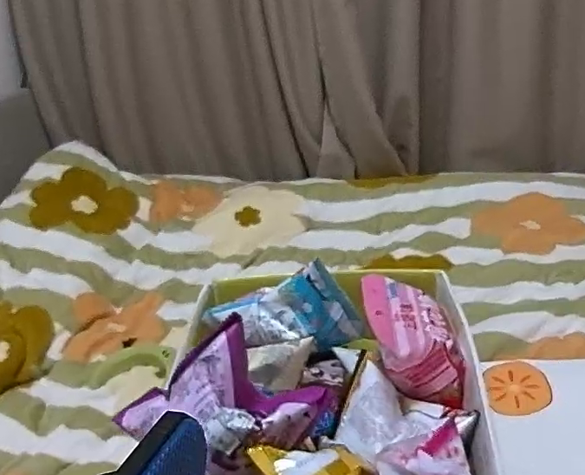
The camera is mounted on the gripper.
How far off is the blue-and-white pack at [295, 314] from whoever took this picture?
roughly 0.51 metres
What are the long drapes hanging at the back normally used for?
Covering a window
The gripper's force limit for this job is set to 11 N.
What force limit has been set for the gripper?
The gripper's force limit is set to 11 N.
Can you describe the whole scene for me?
An open box filled with colorful, shiny packets sits in front of a bed. The bedding has wavy green and white stripes with large flowers in orange, mustard and cream. Grayish-brown curtains hang behind it.
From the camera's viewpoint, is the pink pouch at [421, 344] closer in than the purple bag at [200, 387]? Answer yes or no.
no
